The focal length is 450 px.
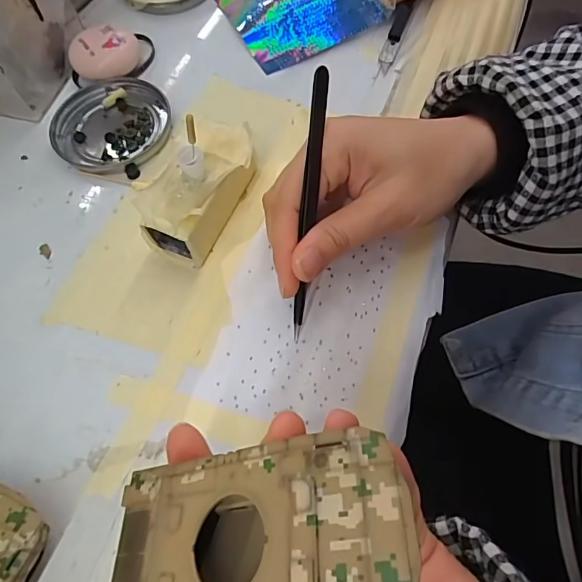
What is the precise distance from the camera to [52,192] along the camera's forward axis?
11.68 inches

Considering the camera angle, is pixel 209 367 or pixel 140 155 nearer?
pixel 209 367

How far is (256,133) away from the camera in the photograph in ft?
0.996

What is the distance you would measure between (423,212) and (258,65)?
19.4 centimetres

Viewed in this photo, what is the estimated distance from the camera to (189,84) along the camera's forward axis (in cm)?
32.6

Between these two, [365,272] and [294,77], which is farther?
[294,77]

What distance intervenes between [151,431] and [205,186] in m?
0.130

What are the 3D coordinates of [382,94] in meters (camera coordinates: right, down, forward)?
(0.066, -0.141, 0.315)

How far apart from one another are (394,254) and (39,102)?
0.904 ft

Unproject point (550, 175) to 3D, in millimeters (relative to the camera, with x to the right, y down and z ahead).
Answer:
(132, -59, 222)

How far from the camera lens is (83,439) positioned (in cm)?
23.5

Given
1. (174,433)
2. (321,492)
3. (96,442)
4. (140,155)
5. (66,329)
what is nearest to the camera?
(321,492)

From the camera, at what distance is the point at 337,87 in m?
0.316

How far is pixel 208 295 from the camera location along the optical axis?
25.9cm

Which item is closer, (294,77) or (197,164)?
(197,164)

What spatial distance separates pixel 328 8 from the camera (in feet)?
1.111

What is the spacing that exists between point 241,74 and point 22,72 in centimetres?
14.6

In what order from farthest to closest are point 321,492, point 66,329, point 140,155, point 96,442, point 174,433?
point 140,155
point 66,329
point 96,442
point 174,433
point 321,492

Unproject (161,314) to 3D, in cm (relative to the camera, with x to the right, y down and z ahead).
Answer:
(-7.2, 1.3, 25.7)

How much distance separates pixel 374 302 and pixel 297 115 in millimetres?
146

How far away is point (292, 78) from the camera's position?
32.4cm

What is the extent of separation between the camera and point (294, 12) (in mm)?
341

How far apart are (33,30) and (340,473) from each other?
0.343 metres
